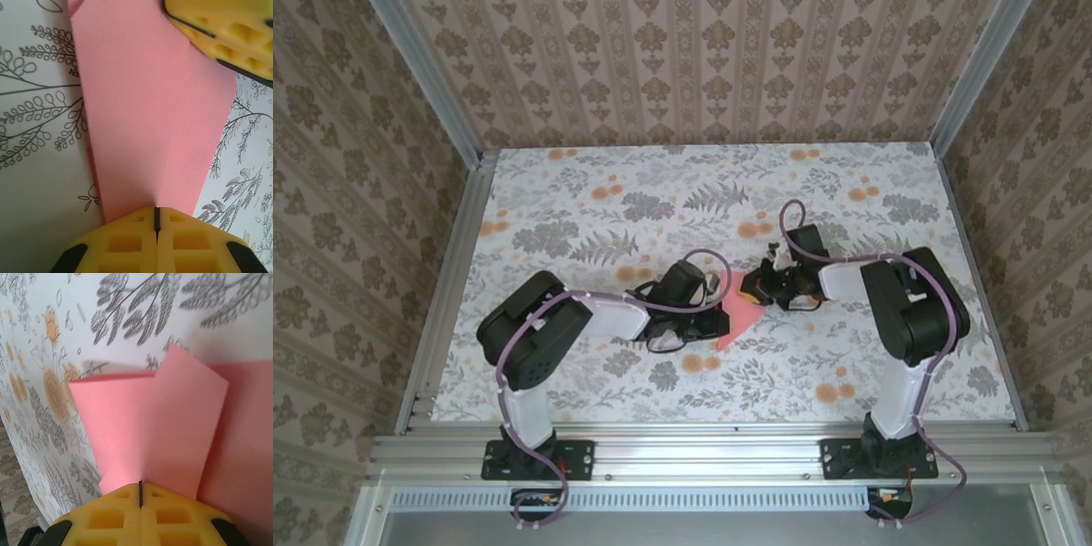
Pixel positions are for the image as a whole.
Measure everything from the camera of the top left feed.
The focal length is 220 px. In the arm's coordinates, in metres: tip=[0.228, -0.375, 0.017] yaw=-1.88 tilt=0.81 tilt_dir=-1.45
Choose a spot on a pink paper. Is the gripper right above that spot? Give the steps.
Pink paper: at (139, 114)
Going straight down, the gripper lands at: (150, 215)
Gap right in the image ~ -0.008 m
Gap up in the image ~ 0.045 m
Image right, in the arm's axes = (cos(yaw), sin(yaw)) = (cos(-1.88), sin(-1.88)) = (-0.304, -0.953)
Image up, in the arm's axes = (-sin(yaw), cos(yaw)) = (0.953, -0.304)
Move = gap right * image right + gap up * image up = -0.008 * (-0.304, -0.953) + 0.045 * (0.953, -0.304) = (0.045, -0.006) m
Goal = tip + move = (0.228, -0.375) + (0.045, -0.006) = (0.273, -0.381) m
Length of the move = sqrt(0.045**2 + (-0.006)**2) = 0.045 m
Lined up (within 0.02 m)? 0.045 >= 0.02, so no
